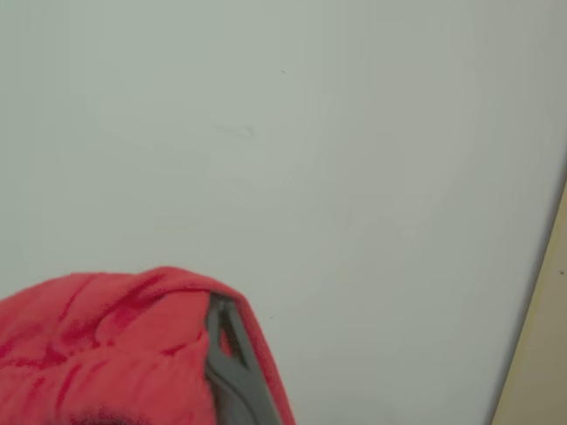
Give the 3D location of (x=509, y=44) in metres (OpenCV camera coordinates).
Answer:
(0.382, -0.285, 0.837)

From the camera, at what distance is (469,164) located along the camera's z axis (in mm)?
880

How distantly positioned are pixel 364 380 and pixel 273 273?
0.318 meters

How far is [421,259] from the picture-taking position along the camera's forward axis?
856mm

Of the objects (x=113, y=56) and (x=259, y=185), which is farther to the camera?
(x=259, y=185)

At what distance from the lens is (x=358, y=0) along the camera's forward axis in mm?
712

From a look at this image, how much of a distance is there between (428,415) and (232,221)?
0.676 m

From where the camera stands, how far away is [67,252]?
50.5 cm

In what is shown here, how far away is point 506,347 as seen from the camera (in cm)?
92.6

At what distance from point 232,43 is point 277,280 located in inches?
13.92

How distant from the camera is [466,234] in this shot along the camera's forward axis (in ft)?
2.906

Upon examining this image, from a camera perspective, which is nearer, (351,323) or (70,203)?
(70,203)

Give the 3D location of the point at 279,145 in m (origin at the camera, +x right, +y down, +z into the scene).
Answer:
(-0.010, -0.099, 0.663)

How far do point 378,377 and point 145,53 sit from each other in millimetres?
705

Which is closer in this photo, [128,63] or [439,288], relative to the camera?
[128,63]

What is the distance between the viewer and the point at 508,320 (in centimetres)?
93.0

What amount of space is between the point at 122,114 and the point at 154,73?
0.222 ft

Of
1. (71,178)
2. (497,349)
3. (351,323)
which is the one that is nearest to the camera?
(71,178)

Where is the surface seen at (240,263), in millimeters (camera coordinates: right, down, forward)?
(-66, 77, 647)

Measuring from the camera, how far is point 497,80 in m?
0.846

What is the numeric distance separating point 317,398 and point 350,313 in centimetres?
16.9

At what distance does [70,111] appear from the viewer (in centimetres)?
49.6

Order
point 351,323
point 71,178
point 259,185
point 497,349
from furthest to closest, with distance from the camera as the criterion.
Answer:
point 497,349 > point 351,323 > point 259,185 > point 71,178
